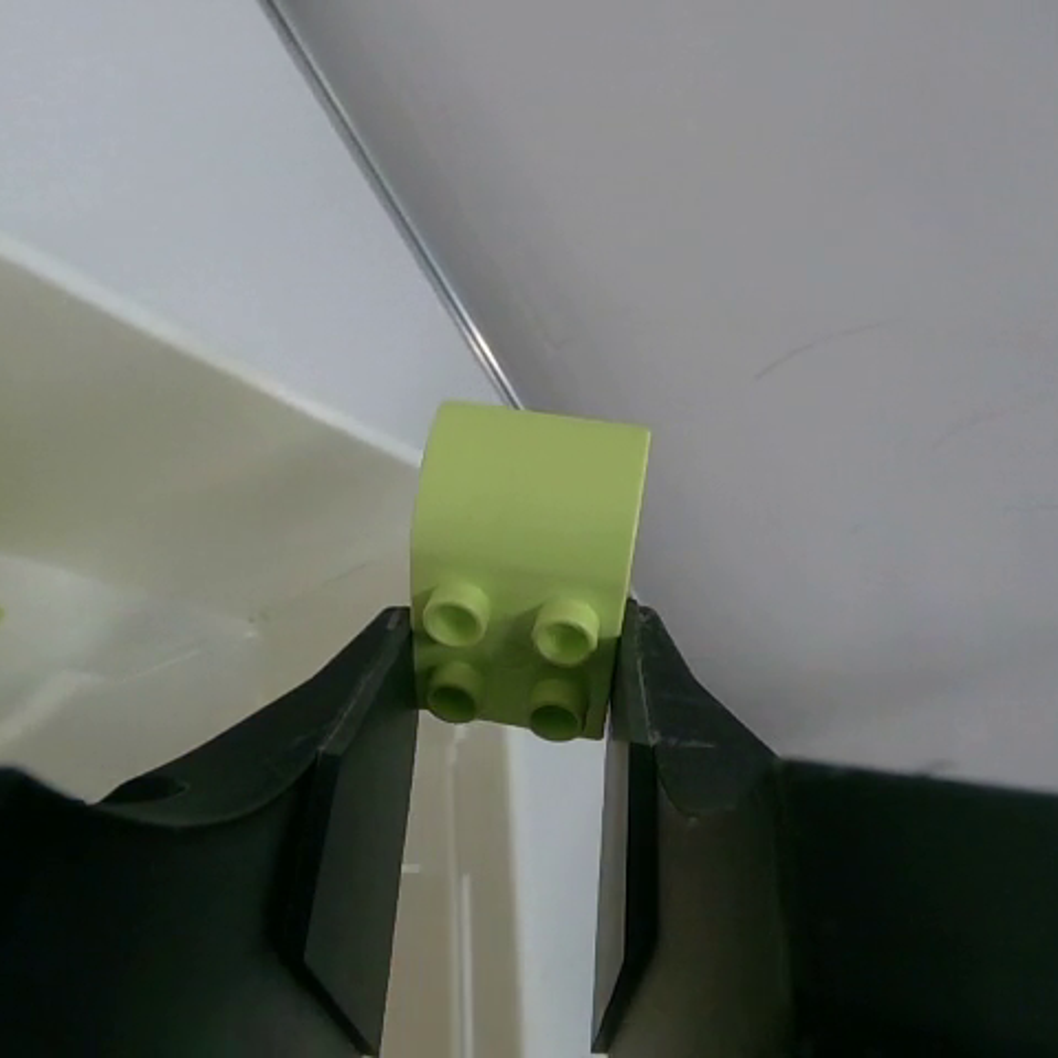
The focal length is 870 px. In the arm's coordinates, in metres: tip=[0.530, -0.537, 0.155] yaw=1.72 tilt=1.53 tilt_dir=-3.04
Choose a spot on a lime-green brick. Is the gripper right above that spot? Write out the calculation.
Lime-green brick: at (530, 563)
Spot straight below the gripper: (121, 781)
Gap right in the picture ≈ -0.017 m, ignoring height (the point only appears right of the landing spot because of the viewpoint)
Gap up in the picture ≈ -0.004 m
Picture right, in the arm's axes = (cos(yaw), sin(yaw)) = (cos(1.72), sin(1.72)) = (-0.149, 0.989)
Picture up, in the arm's axes = (-sin(yaw), cos(yaw)) = (-0.989, -0.149)
Move = gap right · picture right + gap up · picture up = -0.017 · (-0.149, 0.989) + (-0.004) · (-0.989, -0.149) = (0.006, -0.016) m
Target = tip + move = (0.530, -0.537) + (0.006, -0.016) = (0.536, -0.553) m
Length of the move = √(0.006² + (-0.016)²) = 0.017 m
Lined up (within 0.02 m)? 0.017 < 0.02, so yes
